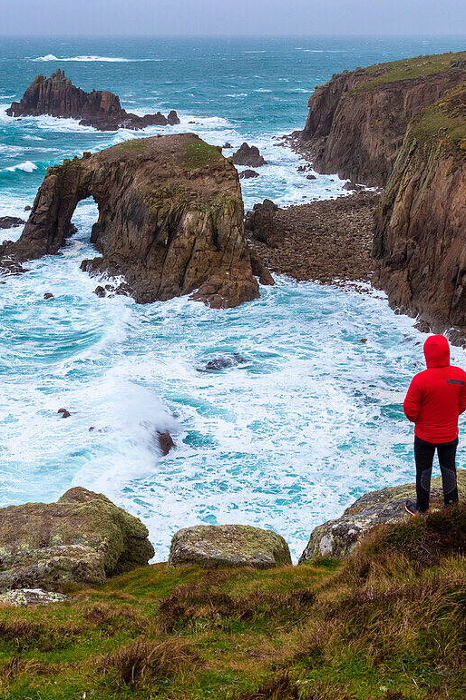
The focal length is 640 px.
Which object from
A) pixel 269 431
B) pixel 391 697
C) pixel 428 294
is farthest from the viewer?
pixel 428 294

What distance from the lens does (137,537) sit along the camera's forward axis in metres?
16.0

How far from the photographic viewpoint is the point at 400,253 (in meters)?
36.1

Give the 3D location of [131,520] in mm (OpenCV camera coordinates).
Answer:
(-2471, 4137, 16063)

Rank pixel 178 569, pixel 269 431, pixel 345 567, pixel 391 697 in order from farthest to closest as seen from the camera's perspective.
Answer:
1. pixel 269 431
2. pixel 178 569
3. pixel 345 567
4. pixel 391 697

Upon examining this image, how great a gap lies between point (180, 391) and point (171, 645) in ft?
61.6

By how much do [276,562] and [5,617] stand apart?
5426mm

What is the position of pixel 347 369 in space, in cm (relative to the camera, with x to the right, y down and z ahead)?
(522, 83, 2928)

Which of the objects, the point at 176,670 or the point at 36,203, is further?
the point at 36,203

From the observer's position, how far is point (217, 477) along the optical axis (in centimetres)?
2249

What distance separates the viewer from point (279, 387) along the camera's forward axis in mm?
27754

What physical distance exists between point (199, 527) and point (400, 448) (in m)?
11.3

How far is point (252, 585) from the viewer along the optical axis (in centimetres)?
1161

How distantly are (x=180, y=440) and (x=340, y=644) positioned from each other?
654 inches

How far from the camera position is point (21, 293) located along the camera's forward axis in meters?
37.2

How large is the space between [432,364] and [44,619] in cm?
745

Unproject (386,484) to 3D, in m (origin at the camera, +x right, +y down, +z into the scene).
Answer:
(5.14, 4.45, 21.84)

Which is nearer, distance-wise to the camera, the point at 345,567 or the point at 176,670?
the point at 176,670

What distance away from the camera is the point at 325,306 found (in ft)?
117

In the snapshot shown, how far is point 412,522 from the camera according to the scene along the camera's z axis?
10979 mm

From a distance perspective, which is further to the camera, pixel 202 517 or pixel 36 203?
pixel 36 203

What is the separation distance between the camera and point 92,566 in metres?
13.6

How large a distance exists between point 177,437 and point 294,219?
2832cm
